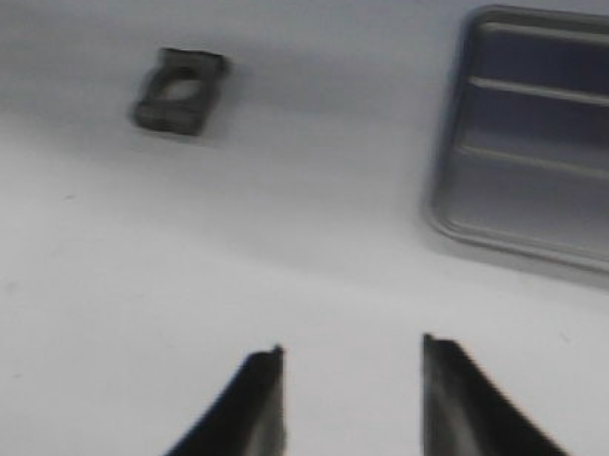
<question>Is distance camera to point (455, 373) smaller than 6cm?
A) No B) Yes</question>
<answer>A</answer>
<question>What is the depth value of point (28, 138)?
A) 41cm B) 28cm C) 59cm</question>
<answer>A</answer>
<question>Based on this photo, what's the distance between point (182, 215) and point (28, 138)?
A) 11cm B) 5cm</question>
<answer>A</answer>
<question>Depth estimate for point (285, 391), please.
A) 7cm B) 68cm C) 31cm D) 14cm</question>
<answer>C</answer>
<question>Which of point (264, 385) and point (197, 391) is at the greater distance from the camera?
A) point (197, 391) B) point (264, 385)</question>
<answer>A</answer>
